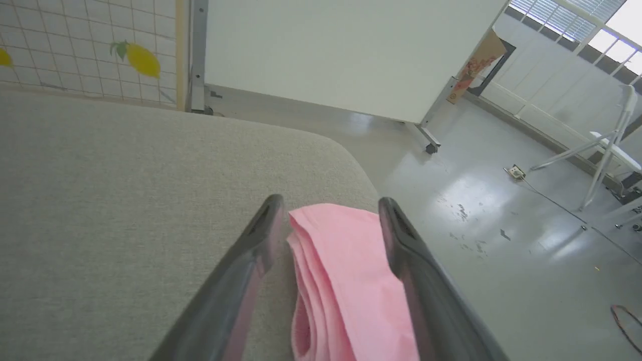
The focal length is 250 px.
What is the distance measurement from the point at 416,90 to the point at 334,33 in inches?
20.40

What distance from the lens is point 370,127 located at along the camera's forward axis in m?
1.36

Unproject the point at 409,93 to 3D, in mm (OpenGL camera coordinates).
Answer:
(434, 424, -1210)

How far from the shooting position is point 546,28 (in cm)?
210.1

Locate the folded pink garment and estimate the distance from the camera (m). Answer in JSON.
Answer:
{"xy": [346, 260], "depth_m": 0.195}

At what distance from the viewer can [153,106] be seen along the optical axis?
0.77 meters

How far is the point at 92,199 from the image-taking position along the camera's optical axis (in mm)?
201

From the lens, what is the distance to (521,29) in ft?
7.26

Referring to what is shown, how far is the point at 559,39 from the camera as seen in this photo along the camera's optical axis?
2.07m

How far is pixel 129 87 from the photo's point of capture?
0.71 meters

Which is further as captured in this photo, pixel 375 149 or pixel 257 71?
pixel 375 149

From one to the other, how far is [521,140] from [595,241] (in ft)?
3.67

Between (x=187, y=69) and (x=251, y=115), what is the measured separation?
31.5 cm

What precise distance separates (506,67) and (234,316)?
3.18 meters

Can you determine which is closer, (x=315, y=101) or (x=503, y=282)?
(x=503, y=282)

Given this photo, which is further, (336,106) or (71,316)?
(336,106)

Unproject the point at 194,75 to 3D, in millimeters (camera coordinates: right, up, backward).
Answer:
(-452, 370, -875)

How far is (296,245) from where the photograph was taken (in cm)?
21.0
